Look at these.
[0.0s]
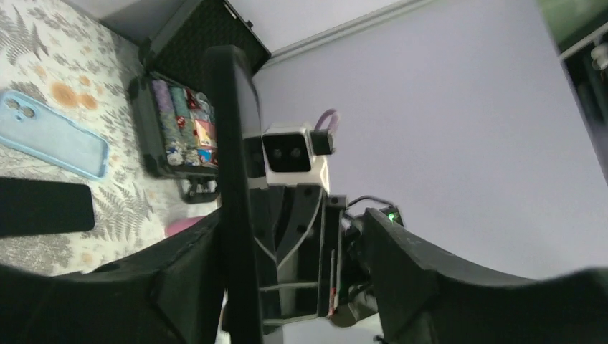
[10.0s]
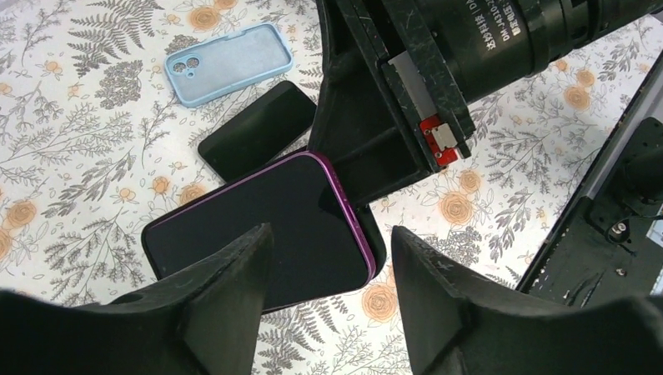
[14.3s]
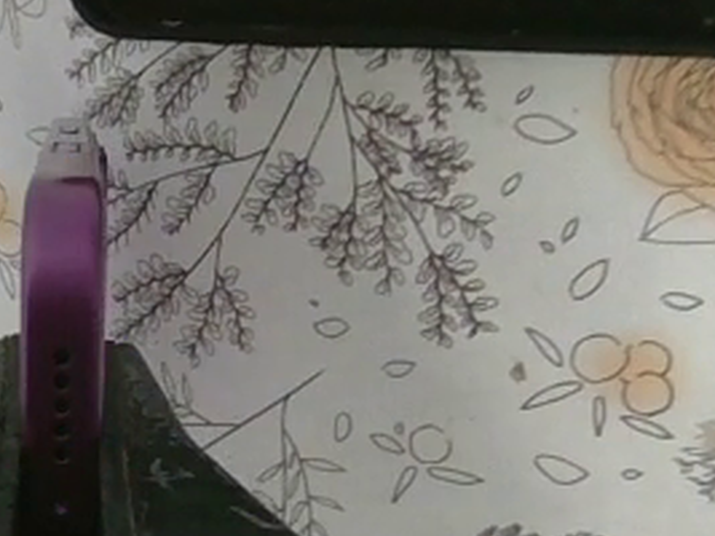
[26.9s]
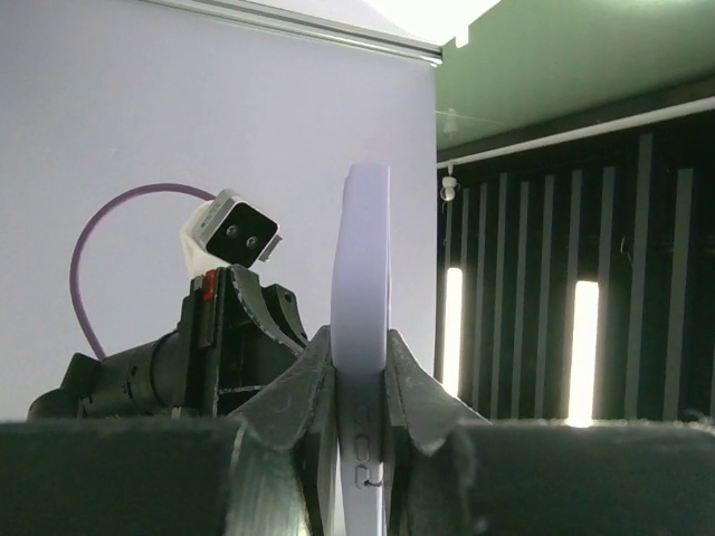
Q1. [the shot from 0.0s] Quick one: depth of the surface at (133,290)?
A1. Approximately 0.06 metres.

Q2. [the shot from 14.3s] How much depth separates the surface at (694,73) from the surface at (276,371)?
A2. By about 0.04 metres.

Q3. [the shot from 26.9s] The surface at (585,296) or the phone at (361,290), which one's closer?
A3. The phone at (361,290) is closer.

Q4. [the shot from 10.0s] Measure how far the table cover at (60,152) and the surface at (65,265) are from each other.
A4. They're about 0.13 metres apart.

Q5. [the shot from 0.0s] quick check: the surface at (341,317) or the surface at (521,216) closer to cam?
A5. I'd say the surface at (341,317).

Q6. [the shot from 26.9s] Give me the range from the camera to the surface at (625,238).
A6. Depth: 1.91 metres.

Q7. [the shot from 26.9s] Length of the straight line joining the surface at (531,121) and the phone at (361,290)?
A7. Roughly 2.22 metres in a straight line.

